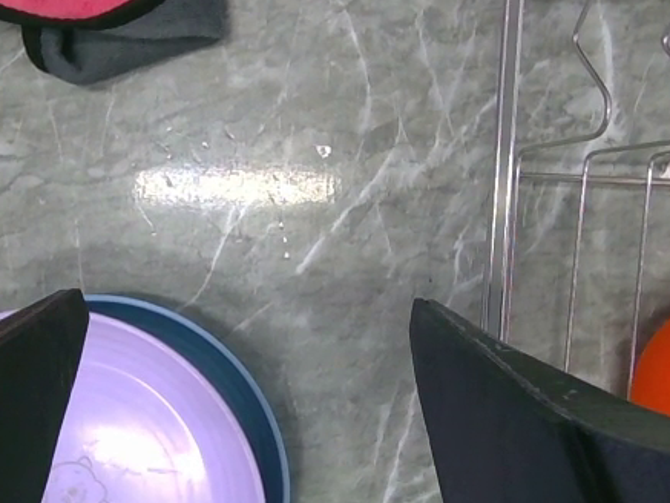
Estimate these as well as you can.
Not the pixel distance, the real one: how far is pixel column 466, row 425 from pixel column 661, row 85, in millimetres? 276mm
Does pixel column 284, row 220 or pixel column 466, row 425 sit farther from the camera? pixel column 284, row 220
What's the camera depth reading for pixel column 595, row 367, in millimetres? 328mm
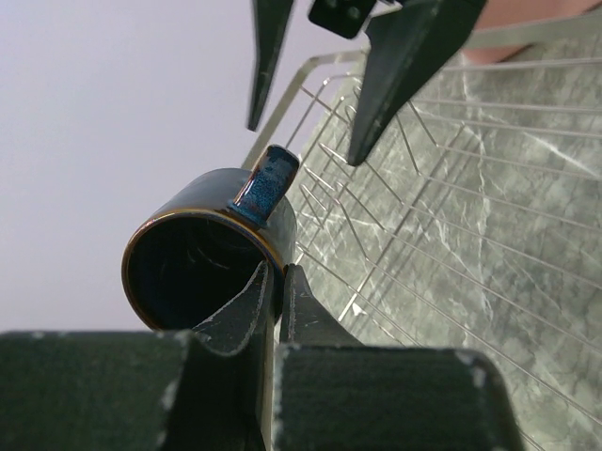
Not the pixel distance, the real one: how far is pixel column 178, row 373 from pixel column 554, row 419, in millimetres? 254mm
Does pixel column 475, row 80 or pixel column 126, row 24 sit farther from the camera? pixel column 126, row 24
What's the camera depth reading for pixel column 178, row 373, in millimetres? 34mm
